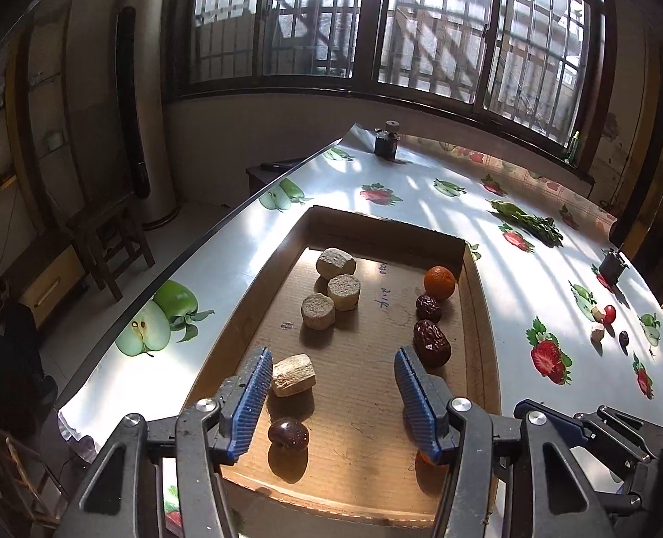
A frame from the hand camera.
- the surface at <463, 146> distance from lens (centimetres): 110.4
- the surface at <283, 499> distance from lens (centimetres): 9.9
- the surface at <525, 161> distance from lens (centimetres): 101.8
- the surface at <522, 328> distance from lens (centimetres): 25.0
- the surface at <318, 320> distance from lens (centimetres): 22.0
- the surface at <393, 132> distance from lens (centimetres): 59.4
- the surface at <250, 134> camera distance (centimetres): 138.8
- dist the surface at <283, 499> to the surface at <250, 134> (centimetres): 163.5
